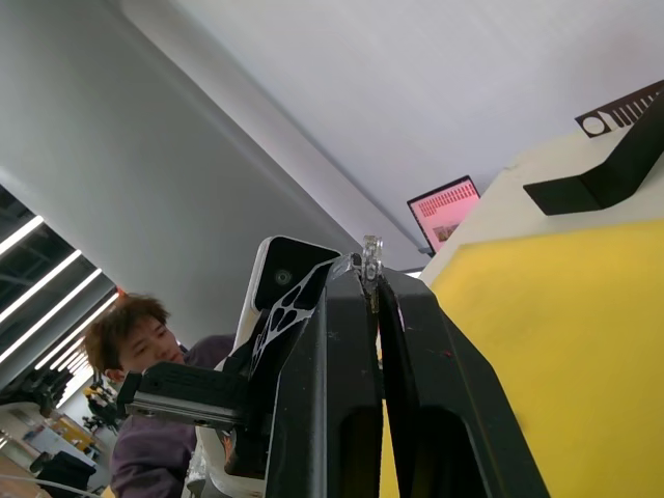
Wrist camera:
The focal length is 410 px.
1. Not the pixel distance, the real one: how far is the point at (219,431) from the person at pixel (135,331)?
Approximately 92.2 cm.
2. Which is the more faraway one, the point at (219,431) or the person at pixel (135,331)?
The person at pixel (135,331) is deeper.
3. what depth is the point at (487,366) at
About 6.6 cm.
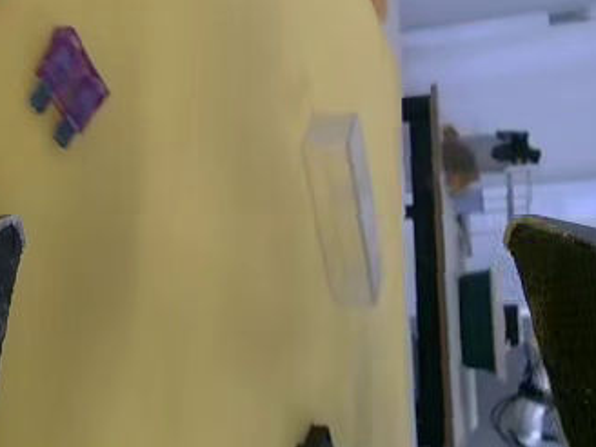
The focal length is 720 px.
4. Not the pixel distance, the real one: how far is the point at (346,260) from the point at (562,246)?
Approximately 26.2 cm.
5. Which is the more faraway one, the point at (155,266) or the point at (293,151)?
The point at (293,151) is deeper.
6. what depth is the point at (340,148) at
About 32.3 cm.
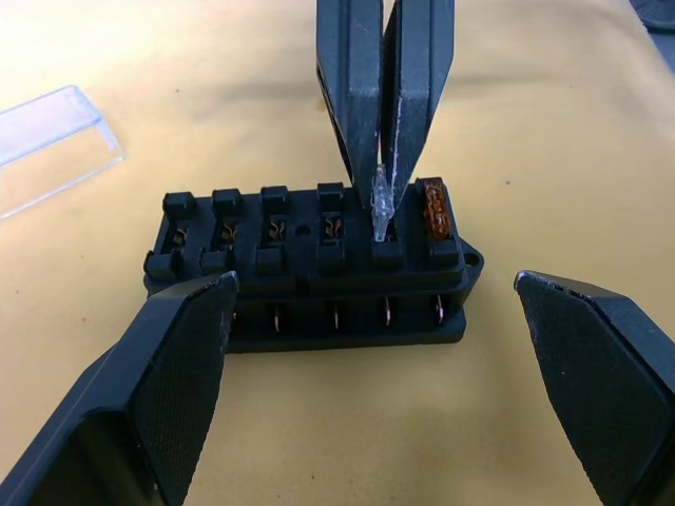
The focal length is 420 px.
7. Not the pixel distance, the real one: how far is the point at (30,210) from the point at (583,338)?
Approximately 19.8 cm.
8. Which is the more faraway one, the point at (548,98) or the amber fuse at pixel (435,209)?
The point at (548,98) is deeper.
9. what depth is the fuse box at pixel (311,270) at
About 11.2 cm.
